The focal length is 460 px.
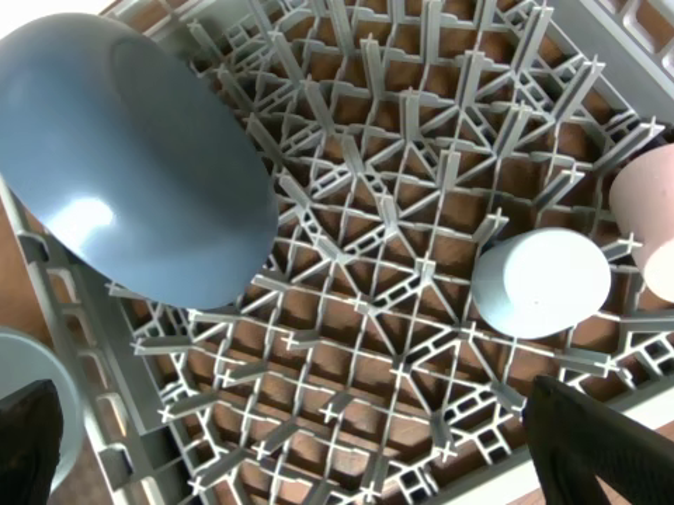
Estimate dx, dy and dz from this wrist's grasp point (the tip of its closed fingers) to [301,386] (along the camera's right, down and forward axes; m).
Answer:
(-0.022, 0.077, 0.283)

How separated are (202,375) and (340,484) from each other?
150 millimetres

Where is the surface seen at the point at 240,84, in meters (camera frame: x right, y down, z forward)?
(-0.094, -0.163, 0.434)

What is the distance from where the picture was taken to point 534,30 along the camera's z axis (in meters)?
0.337

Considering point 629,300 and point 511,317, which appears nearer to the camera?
point 511,317

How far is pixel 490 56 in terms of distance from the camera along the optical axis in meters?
0.399

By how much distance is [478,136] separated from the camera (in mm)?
384

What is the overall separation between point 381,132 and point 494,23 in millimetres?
134

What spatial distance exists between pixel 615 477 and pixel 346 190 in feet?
1.130

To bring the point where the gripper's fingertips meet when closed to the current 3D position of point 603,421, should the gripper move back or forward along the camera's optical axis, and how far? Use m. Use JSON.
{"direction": "back", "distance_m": 0.019}

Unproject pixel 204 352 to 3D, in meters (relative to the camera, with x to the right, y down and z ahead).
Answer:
(-0.120, 0.091, 0.404)

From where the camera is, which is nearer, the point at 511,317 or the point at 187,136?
the point at 187,136

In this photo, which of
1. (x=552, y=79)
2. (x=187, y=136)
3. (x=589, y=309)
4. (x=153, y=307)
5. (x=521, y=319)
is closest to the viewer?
(x=187, y=136)

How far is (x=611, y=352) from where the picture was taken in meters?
0.356

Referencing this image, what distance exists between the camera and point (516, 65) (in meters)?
0.379

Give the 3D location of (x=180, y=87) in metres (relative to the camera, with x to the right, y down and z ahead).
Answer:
(-0.085, -0.090, 0.240)

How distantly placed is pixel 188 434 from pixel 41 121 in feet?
1.005

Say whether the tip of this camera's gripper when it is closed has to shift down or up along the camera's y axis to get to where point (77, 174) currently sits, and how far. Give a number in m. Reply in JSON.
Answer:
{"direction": "up", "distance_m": 0.068}

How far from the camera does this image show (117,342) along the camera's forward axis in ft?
1.268

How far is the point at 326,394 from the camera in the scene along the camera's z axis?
1.252ft

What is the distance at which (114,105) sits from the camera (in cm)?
19.7

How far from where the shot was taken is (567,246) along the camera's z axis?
27.2 cm

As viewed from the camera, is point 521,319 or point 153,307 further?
point 153,307

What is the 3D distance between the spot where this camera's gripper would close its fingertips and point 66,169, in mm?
156

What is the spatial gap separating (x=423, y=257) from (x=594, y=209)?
129 mm

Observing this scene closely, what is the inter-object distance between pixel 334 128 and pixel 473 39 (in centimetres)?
14.0

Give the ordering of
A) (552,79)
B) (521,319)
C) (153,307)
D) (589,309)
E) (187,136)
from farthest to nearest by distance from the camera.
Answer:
(153,307), (552,79), (521,319), (589,309), (187,136)
